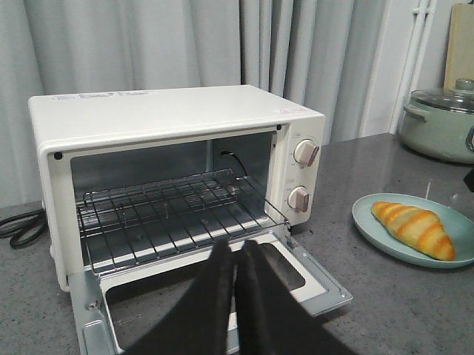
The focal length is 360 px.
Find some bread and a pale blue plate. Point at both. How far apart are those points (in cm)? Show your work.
Bread: at (417, 227), depth ≈ 55.8 cm
Pale blue plate: at (458, 225), depth ≈ 61.3 cm
Gap in the image plane ≈ 9.5 cm
Depth gap = 61.3 − 55.8 = 5.5 cm
Distance = √(gap in the image plane² + depth gap²) = √(9.5² + 5.5²) = 11.0 cm
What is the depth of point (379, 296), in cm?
46.3
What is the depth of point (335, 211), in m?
0.644
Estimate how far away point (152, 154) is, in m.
0.601
